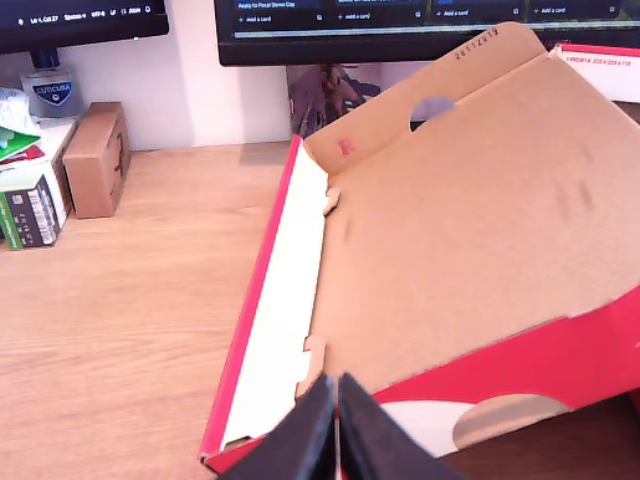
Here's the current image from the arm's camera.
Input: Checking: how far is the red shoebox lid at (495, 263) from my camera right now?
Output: 10.6 in
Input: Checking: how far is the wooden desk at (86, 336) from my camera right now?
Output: 13.6 in
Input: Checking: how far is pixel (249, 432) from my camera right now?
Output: 9.5 in
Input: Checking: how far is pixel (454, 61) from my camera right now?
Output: 18.4 in
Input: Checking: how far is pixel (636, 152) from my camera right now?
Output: 10.7 in
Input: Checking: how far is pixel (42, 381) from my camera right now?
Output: 12.3 in
